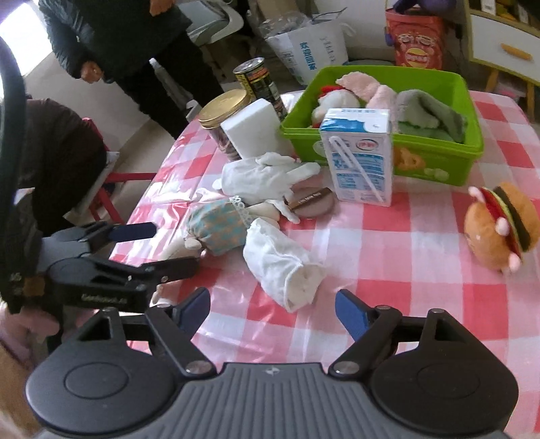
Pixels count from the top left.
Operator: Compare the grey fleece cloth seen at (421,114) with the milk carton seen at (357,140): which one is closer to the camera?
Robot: the milk carton
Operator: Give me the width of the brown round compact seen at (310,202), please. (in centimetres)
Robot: roughly 5.4cm
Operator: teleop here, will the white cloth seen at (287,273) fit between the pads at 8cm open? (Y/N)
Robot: Y
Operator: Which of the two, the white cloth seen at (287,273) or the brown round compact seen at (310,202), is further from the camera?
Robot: the brown round compact
